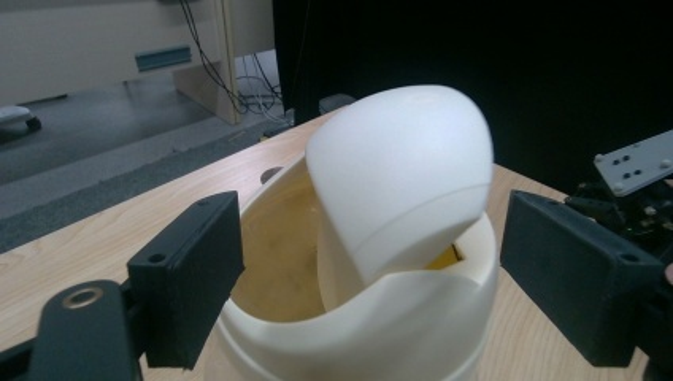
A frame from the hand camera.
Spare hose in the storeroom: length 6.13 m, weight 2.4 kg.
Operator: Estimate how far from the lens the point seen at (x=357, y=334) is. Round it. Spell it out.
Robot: eleven centimetres
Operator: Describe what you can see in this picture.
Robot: A white, rounded plastic object with an open, curved rim sits between two dark gripper jaws above a light wood tabletop, with a grey floor and some cables in the background.
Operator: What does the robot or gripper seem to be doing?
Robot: Getting ready to grasp something
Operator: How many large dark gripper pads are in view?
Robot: There are two large dark gripper pads.
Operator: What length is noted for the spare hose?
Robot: The spare hose is noted as 6.13 m long.
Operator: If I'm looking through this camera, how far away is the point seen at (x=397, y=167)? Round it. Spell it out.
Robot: eleven centimetres
